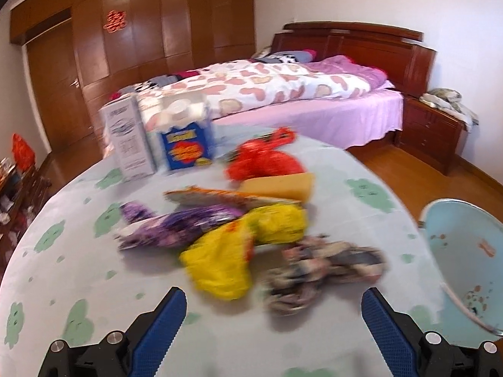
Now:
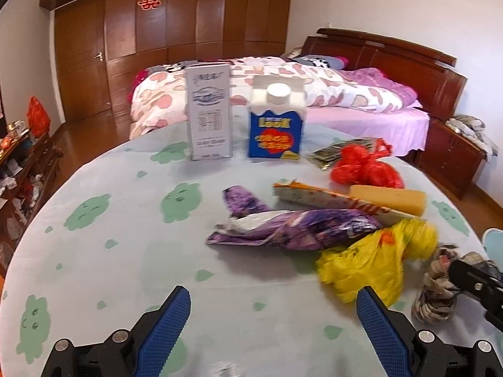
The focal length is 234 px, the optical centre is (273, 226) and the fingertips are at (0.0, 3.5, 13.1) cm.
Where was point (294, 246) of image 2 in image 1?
[165, 245]
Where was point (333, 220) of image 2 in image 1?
[192, 218]
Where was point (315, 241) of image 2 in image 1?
[178, 238]
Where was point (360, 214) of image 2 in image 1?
[223, 208]
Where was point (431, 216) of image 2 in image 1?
[340, 196]
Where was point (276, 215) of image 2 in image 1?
[145, 221]
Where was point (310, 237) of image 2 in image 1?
[173, 235]
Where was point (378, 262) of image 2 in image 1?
[223, 251]
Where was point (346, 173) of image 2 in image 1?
[238, 169]
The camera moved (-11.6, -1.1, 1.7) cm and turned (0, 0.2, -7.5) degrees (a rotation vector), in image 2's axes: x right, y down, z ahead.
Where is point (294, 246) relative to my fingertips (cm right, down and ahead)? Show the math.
In image 1: (165, 245)
Lens distortion: too large to triangulate
Depth by eye ≈ 17.5 cm
Right of the camera = (x - centre x) · depth / focal length = (294 - 273) · 17.5 / 234 = 1.6 cm
Down from the camera = (y - centre y) · depth / focal length = (246 - 226) · 17.5 / 234 = 1.5 cm
From the fingertips = (right, down, depth) - fingertips = (1.6, 1.5, 17.5) - (0.0, 3.5, 13.1) = (1.6, -2.0, 4.4) cm
If I closed now, would that point be between the fingertips? no
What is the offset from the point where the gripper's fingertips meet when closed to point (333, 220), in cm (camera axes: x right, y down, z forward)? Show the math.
In image 1: (192, 218)
Lens distortion: small
Corrected for the turn = (192, 218) rotated by (0, -0.2, 7.5) degrees = (193, 207)
Parallax in x = 193 - 333 = -140 px
Pixels from centre = 193 - 273 = -80 px
Depth = (focal length · move right - pixels from centre · move ahead) / parallax = (234 · (-11.6) - (-80) · 1.7) / (-140) = (-2714.4 - (-136)) / (-140) = -2578.4 / (-140) = 18.4 cm
Right of the camera = (x - centre x) · depth / focal length = (333 - 273) · 18.4 / 234 = 4.7 cm
Down from the camera = (y - centre y) · depth / focal length = (220 - 226) · 18.4 / 234 = -0.5 cm
From the fingertips = (right, down, depth) - fingertips = (4.7, -0.5, 18.4) - (0.0, 3.5, 13.1) = (4.7, -4.0, 5.3) cm
If I closed now, would that point be between the fingertips? no
